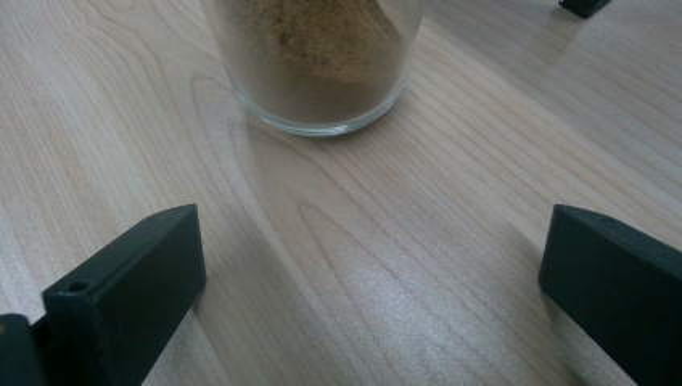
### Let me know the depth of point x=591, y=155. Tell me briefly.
Close to 12.1 cm.

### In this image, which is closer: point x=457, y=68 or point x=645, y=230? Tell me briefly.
Should be point x=645, y=230.

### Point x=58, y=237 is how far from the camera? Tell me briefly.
Maybe 11.1 cm.

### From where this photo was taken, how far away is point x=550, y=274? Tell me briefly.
8.2 cm or so.

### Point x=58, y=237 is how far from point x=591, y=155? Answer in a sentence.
It's about 18.0 cm.

